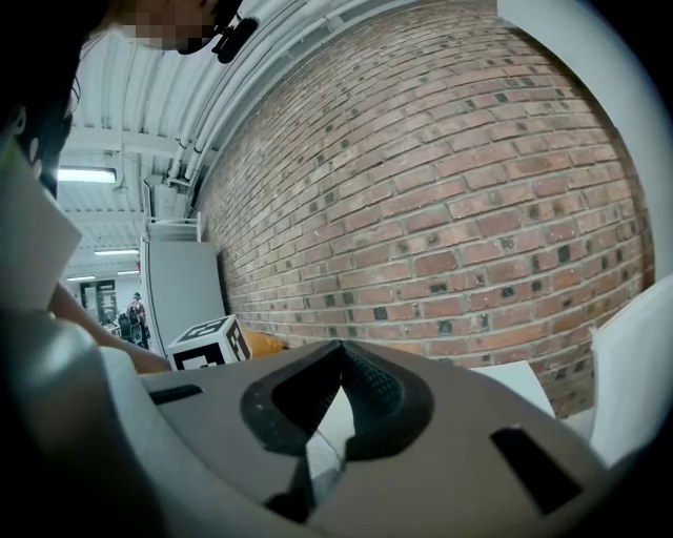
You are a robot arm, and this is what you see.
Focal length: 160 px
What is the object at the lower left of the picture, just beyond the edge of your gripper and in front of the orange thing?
A white cube with black square markings
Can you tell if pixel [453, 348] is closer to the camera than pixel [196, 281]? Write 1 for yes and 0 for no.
1
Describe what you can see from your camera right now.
My gripper's dark fingers are at the bottom of the view, in front of a large wall of reddish bricks. To the left are a white cube with black square markings, something orange behind it, and a tall pale cabinet-like panel. Part of a person is at the upper left, and farther back there are ceiling lights and white pipes overhead.
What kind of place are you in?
I'm indoors, in a workshop-like room with exposed white ceiling pipes and long bright lights.
